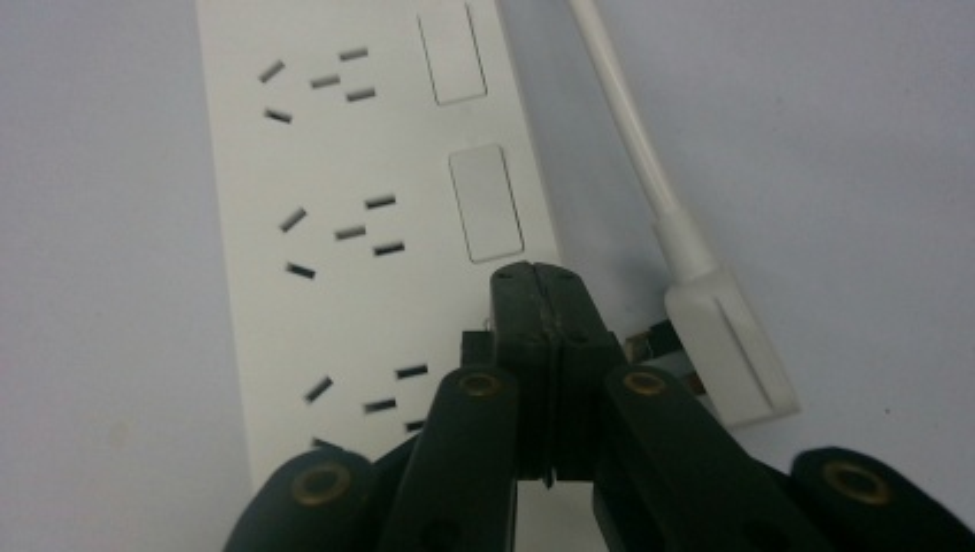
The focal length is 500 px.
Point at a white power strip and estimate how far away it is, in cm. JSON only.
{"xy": [380, 182], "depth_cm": 13.0}
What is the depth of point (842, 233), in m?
0.14
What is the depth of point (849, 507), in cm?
5.3
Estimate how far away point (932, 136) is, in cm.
14.8
